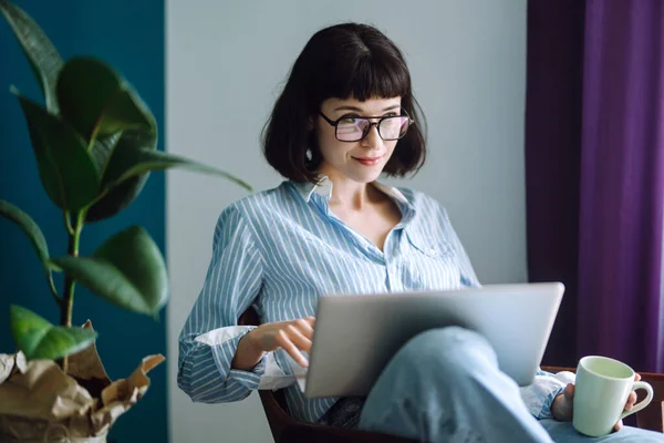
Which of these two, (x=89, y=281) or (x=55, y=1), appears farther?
(x=55, y=1)

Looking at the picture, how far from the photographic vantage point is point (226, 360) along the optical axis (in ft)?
3.97

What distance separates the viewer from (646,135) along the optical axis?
1.46 meters

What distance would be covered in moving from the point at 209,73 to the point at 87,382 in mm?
1165

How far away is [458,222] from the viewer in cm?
194

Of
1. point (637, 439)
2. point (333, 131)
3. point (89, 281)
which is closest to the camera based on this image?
point (89, 281)

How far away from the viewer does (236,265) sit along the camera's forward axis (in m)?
1.31

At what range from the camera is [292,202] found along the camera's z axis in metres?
1.44

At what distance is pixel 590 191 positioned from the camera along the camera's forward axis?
1.58 metres

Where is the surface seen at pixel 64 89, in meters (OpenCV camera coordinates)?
(-0.33, -0.16, 0.79)

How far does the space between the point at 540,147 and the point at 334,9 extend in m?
0.72

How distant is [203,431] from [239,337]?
3.01 feet

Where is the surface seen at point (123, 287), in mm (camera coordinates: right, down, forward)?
(-246, 78, 752)

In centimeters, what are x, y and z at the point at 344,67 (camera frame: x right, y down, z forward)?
(3, -32, 131)

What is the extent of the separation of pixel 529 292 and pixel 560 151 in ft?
2.80

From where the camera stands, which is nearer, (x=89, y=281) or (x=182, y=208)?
(x=89, y=281)

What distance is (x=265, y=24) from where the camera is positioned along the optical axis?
6.18 ft

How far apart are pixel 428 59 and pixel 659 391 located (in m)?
1.09

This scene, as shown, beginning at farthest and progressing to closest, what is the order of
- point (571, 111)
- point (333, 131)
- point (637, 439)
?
point (571, 111)
point (333, 131)
point (637, 439)

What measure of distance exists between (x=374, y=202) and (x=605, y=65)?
636 millimetres

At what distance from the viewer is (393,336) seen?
1.00 metres

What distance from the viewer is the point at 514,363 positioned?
1100 mm
